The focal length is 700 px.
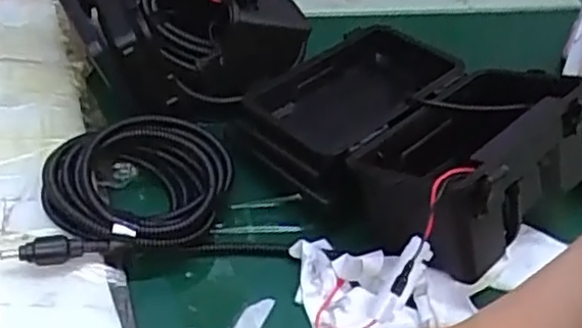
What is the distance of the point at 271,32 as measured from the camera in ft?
1.778

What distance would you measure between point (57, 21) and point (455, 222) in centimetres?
41.0

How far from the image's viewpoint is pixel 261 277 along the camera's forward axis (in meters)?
0.486

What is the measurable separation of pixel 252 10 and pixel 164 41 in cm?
7.4

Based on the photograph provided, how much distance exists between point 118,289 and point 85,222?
50 millimetres

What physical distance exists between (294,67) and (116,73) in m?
0.143

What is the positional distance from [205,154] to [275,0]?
0.136 metres

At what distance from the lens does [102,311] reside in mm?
441

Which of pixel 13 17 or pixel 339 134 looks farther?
pixel 13 17

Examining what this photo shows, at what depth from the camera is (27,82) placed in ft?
1.876

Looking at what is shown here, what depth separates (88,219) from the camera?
1.511 ft

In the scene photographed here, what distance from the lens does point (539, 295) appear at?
1.212ft

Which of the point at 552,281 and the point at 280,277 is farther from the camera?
the point at 280,277

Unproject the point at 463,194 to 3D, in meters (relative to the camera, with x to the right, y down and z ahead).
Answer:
(0.103, 0.018, 0.422)

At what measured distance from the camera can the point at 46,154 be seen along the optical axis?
1.715 ft

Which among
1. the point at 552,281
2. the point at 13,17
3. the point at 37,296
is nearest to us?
the point at 552,281

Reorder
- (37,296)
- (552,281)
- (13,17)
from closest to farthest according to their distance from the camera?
(552,281) < (37,296) < (13,17)

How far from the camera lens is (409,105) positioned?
52.9 centimetres

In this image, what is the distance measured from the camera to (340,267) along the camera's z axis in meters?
0.485

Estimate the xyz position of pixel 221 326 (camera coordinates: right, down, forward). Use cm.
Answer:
(-4.5, 10.5, 45.6)

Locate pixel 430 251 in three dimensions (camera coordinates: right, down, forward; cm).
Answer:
(8.3, 5.3, 42.4)

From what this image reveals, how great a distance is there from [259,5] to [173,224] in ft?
0.574
